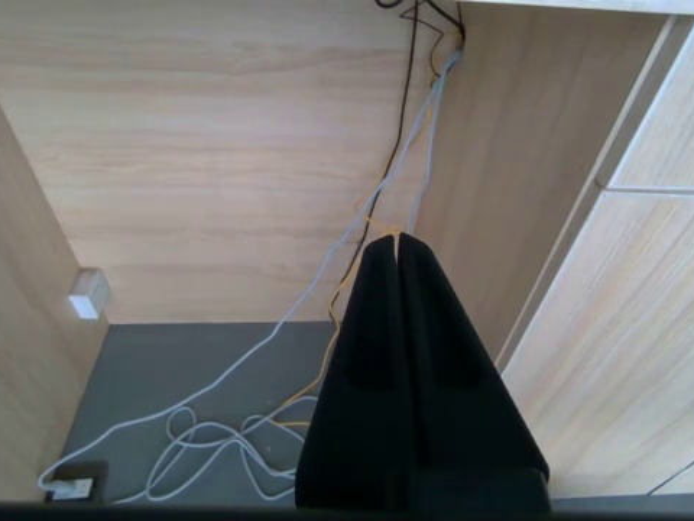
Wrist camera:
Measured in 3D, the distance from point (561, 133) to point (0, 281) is 86.9 centimeters.
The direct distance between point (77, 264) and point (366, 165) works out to 64.6 centimeters.
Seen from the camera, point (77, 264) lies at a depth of 104.8 centimeters.
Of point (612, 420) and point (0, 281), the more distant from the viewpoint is point (0, 281).
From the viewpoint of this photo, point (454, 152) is 73.9 centimeters away.
